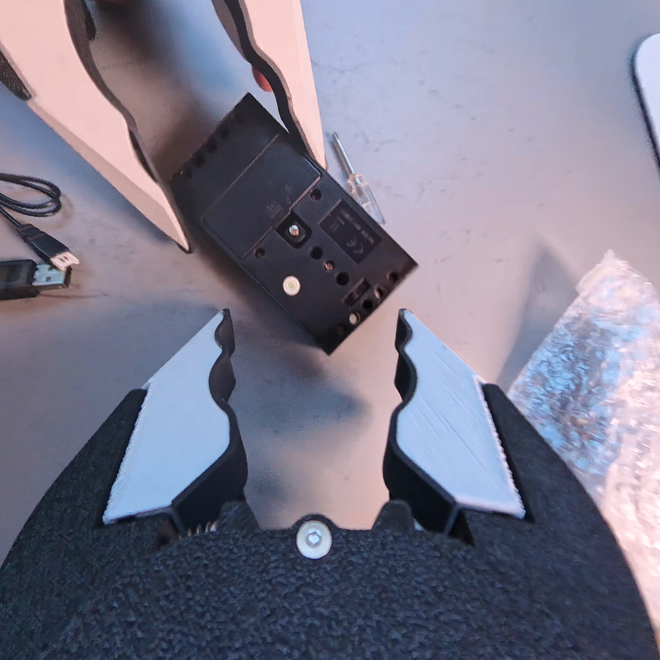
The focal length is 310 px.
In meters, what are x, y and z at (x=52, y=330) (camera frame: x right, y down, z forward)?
(-0.130, 0.001, 0.138)

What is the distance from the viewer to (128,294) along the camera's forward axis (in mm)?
147

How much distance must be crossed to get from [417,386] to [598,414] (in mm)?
117

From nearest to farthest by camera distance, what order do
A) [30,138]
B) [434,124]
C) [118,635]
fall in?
[118,635] → [30,138] → [434,124]

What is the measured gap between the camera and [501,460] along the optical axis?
0.229ft

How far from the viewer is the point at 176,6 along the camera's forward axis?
0.564 ft

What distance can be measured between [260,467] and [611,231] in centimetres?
25.5

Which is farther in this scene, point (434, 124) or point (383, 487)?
point (434, 124)

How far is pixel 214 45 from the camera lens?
17.3cm

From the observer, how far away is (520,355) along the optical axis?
7.14 inches

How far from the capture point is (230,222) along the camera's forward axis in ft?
0.444

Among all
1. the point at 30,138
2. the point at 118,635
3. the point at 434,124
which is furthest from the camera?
the point at 434,124

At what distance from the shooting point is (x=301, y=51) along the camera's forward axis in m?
0.116

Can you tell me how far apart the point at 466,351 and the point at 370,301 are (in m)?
0.072

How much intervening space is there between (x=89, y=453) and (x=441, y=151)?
0.720 ft

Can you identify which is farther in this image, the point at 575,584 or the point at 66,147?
the point at 66,147

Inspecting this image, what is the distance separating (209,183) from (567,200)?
0.213 m

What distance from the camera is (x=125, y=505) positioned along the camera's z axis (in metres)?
0.057

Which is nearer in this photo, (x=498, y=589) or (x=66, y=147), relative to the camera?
(x=498, y=589)

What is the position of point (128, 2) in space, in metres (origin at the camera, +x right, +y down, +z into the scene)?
(-0.108, -0.175, 0.167)

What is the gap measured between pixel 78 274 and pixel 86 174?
2.00 inches

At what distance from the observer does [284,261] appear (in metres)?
0.137

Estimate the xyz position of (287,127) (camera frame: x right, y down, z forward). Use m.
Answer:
(-0.018, -0.086, 0.135)
